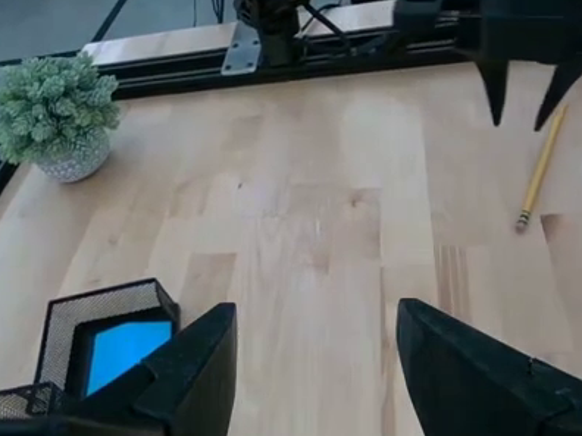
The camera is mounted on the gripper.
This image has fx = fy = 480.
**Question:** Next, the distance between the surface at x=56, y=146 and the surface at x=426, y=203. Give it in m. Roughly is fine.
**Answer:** 0.41m

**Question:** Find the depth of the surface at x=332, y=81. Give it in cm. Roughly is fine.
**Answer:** 63cm

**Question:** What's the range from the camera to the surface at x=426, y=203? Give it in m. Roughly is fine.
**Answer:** 0.47m

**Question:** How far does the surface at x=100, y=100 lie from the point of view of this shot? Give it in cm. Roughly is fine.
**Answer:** 54cm

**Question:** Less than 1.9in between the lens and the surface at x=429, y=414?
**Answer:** no

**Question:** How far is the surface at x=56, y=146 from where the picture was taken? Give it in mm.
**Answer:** 526mm

